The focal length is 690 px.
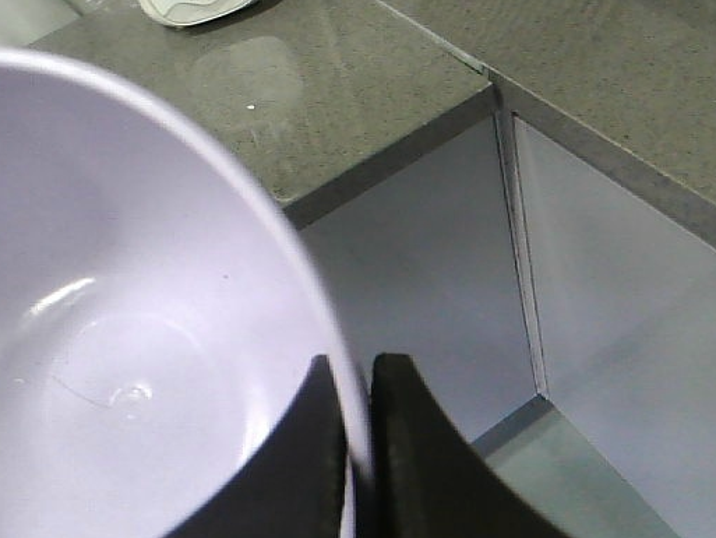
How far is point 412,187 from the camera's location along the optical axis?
726 millimetres

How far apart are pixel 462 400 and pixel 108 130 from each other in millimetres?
1013

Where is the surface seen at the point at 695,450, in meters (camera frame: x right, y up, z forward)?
(0.395, -0.212, 0.812)

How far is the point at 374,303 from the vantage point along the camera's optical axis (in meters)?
0.821

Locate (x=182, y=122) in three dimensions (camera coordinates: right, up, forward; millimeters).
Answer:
(-31, 26, 121)

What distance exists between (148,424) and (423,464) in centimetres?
9.4

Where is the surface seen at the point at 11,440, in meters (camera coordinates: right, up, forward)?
(-0.078, -0.039, 0.158)

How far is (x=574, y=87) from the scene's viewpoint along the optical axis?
62.5 centimetres

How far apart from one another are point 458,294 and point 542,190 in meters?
0.205

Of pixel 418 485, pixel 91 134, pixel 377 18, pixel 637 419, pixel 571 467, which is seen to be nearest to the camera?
pixel 418 485

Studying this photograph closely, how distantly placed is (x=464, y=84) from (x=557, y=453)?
2.657 ft

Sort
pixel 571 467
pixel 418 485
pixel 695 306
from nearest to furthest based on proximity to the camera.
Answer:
1. pixel 418 485
2. pixel 695 306
3. pixel 571 467

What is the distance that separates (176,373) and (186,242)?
0.102ft

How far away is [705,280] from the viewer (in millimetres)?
579

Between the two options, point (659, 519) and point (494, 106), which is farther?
point (659, 519)

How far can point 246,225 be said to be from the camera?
0.137 meters

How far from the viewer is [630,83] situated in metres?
0.606

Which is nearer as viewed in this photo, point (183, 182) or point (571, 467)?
point (183, 182)

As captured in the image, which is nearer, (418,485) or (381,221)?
(418,485)

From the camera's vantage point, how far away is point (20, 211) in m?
0.148

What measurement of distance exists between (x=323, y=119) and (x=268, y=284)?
23.11 inches

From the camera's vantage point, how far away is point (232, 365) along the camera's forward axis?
0.501ft

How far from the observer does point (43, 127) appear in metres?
0.133
